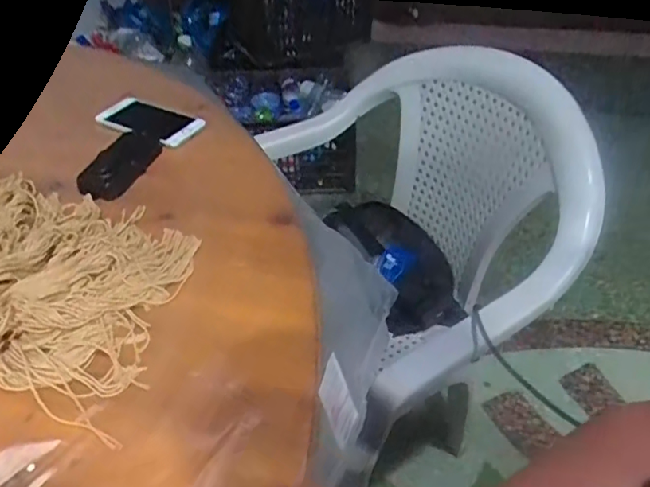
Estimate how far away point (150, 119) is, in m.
0.649
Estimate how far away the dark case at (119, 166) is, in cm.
58.8
